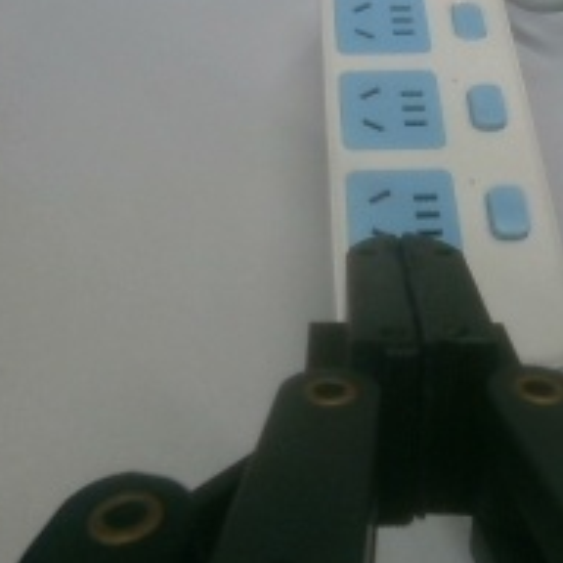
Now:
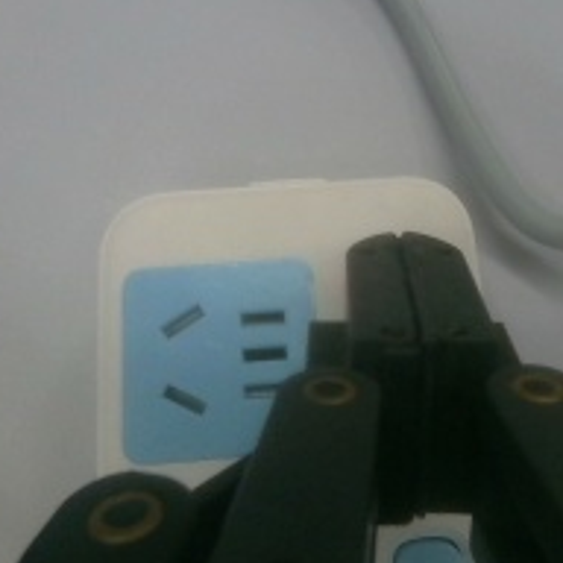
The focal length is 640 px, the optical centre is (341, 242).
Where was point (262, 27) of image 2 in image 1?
out of view
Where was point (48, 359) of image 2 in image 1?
[272, 68]
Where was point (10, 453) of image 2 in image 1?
[254, 105]
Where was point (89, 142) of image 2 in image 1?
out of view
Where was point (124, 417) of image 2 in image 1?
[337, 39]
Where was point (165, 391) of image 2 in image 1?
[356, 31]
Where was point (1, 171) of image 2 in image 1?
out of view
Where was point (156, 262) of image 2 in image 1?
out of view
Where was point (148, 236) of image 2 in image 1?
out of view
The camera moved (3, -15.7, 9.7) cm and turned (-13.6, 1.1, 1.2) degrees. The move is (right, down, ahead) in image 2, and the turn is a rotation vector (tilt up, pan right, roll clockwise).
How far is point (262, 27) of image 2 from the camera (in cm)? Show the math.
Same point in image 1: out of view, so can't triangulate
Estimated depth ~ 16.4 cm
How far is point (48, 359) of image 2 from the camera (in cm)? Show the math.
Same point in image 1: (272, 68)
Lens distortion: small
Corrected for the turn = (272, 68) rotated by (13.6, -1.1, -1.2) degrees = (246, -109)
Disparity in y = -109 - 359 = -468 px
Pixels from centre = -109 - 242 = -351 px
Depth = (focal length * move down - pixels from centre * move ahead) / disparity = (640 * (-15.7) - (-351) * 9.7) / (-468) = (-10048 - (-3404.7)) / (-468) = -6643.3 / (-468) = 14.2 cm
